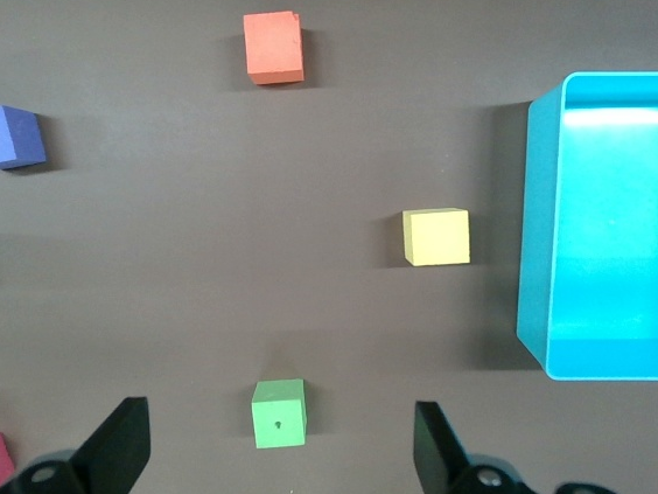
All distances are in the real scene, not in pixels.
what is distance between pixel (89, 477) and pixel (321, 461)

55.9 centimeters

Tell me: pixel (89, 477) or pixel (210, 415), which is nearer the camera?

pixel (89, 477)

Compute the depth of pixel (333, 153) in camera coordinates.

55.8 centimeters

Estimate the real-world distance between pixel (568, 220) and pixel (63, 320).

66.5 centimeters

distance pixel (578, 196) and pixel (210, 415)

55.1 centimeters

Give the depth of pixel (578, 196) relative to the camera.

56.0 centimeters

